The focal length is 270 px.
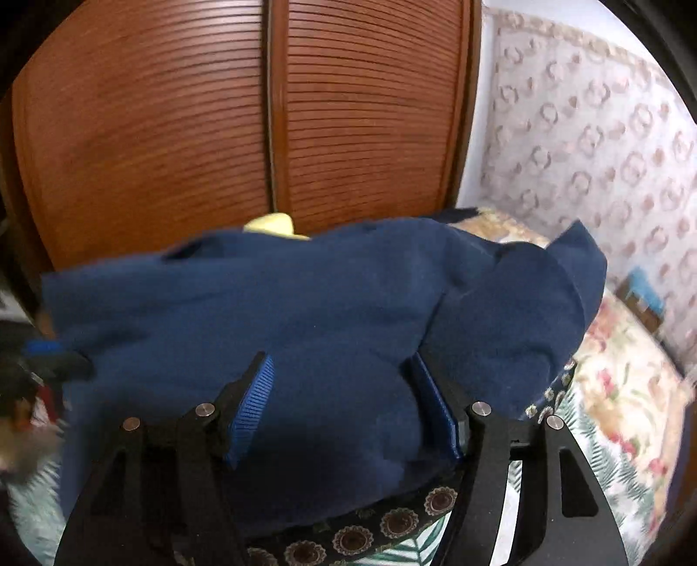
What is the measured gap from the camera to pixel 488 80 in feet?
3.98

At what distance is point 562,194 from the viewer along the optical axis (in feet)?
3.83

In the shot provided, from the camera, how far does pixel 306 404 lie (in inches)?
3.26

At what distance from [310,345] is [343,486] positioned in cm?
5.4

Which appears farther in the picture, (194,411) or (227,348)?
(227,348)

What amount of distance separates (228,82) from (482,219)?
3.184 feet

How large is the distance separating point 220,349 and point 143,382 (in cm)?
3.8

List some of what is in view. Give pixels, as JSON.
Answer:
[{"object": "floral quilt", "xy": [627, 383]}]

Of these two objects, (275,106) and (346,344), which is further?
(275,106)

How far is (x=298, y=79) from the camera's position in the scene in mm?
472

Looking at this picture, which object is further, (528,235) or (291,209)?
(528,235)

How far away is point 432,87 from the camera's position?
2.138ft

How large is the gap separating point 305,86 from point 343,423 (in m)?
0.67

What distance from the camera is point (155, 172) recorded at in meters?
0.46

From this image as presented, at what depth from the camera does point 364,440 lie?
7.3 cm

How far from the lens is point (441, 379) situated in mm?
80

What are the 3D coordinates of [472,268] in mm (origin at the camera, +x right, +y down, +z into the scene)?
(66, -10, 124)

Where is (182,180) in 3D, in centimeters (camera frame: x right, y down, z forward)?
(-36.6, -25.2, 50.7)
